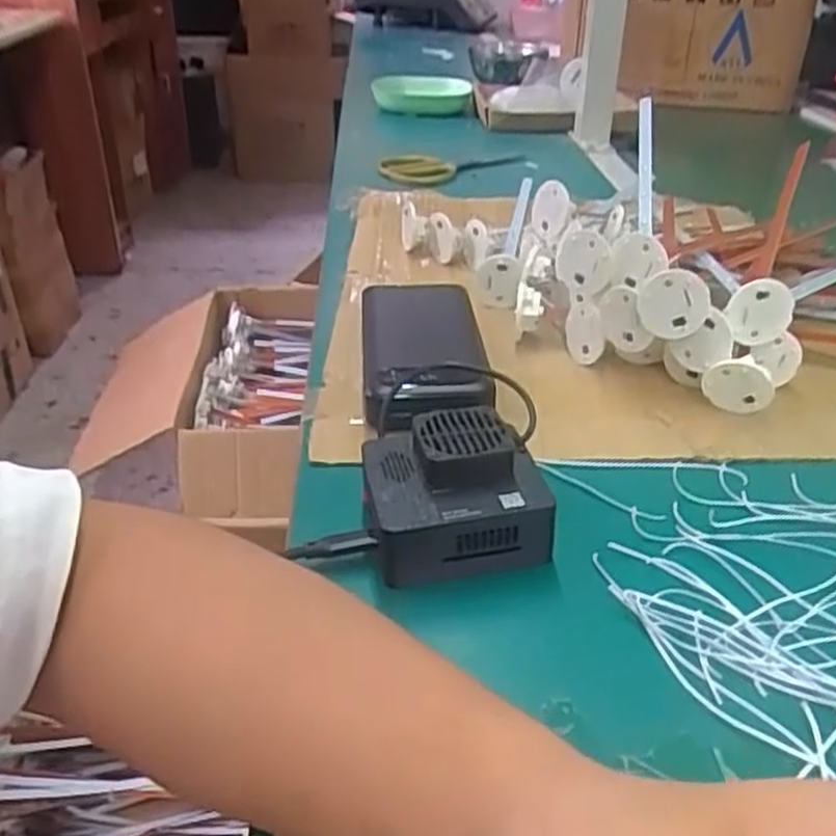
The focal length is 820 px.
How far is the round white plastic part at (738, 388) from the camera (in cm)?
46.0
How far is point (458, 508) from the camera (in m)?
0.35
